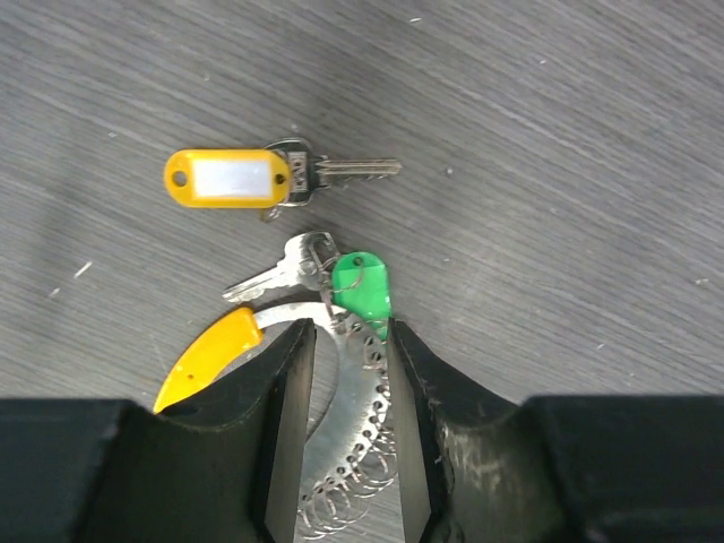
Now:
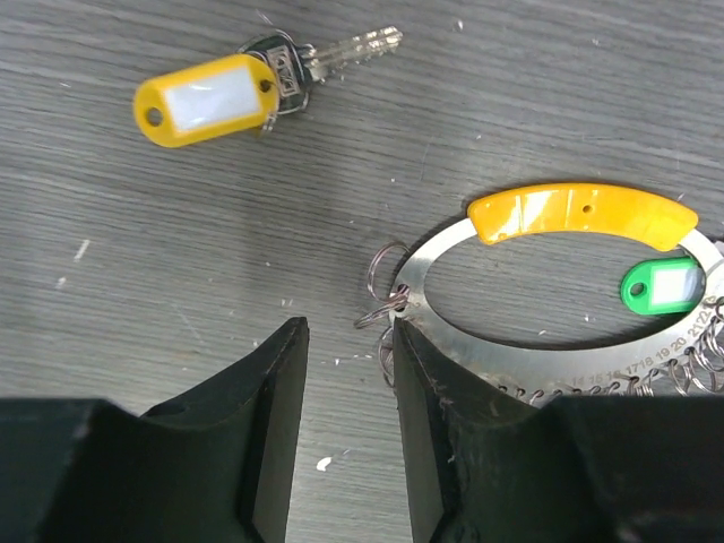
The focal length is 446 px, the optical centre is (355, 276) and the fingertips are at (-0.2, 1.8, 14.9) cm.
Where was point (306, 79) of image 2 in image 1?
[314, 182]
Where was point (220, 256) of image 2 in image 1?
[203, 303]
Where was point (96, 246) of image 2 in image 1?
[97, 269]
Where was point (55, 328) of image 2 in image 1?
[36, 331]
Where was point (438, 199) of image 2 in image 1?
[401, 301]
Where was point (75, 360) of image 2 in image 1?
[44, 363]
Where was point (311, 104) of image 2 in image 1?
[314, 201]
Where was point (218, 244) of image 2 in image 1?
[205, 294]
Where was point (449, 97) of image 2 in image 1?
[429, 223]
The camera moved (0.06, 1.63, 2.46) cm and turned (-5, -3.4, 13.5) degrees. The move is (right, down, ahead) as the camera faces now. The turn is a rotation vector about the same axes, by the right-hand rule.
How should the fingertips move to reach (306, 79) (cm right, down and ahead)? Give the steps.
Same point in image 1: (314, 182)
Lens distortion: small
Without the rotation = (314, 182) rotated by (5, 3.4, -13.5) degrees = (314, 151)
Parallax in y = 151 - 79 = 72 px
Pixels from centre = 151 - 276 = -125 px
Depth = (focal length * move down - pixels from centre * move ahead) / parallax = (446 * 1.63 - (-125) * 2.46) / 72 = (726.98 - (-307.5)) / 72 = 1034.48 / 72 = 14.4 cm
Right of the camera = (x - centre x) * depth / focal length = (306 - 355) * 14.4 / 446 = -1.6 cm
Down from the camera = (y - centre y) * depth / focal length = (79 - 276) * 14.4 / 446 = -6.4 cm
Offset = (right, down, depth) - fingertips = (-1.6, -6.4, 14.4) - (-0.2, 1.8, 14.9) = (-1.4, -8.2, -0.5) cm
If I closed now, would that point be between the fingertips? no
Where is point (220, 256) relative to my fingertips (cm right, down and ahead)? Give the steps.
Same point in image 1: (203, 303)
Lens distortion: small
Without the rotation = (203, 303) rotated by (5, 3.4, -13.5) degrees = (238, 295)
Parallax in y = 295 - 256 = 39 px
Pixels from centre = 295 - 276 = 19 px
Depth = (focal length * move down - pixels from centre * move ahead) / parallax = (446 * 1.63 - 19 * 2.46) / 39 = (726.98 - 46.74) / 39 = 680.24 / 39 = 17.4 cm
Right of the camera = (x - centre x) * depth / focal length = (220 - 355) * 17.4 / 446 = -5.3 cm
Down from the camera = (y - centre y) * depth / focal length = (256 - 276) * 17.4 / 446 = -0.8 cm
Offset = (right, down, depth) - fingertips = (-5.3, -0.8, 17.4) - (-0.2, 1.8, 14.9) = (-5.1, -2.6, 2.5) cm
If I closed now, would that point be between the fingertips? no
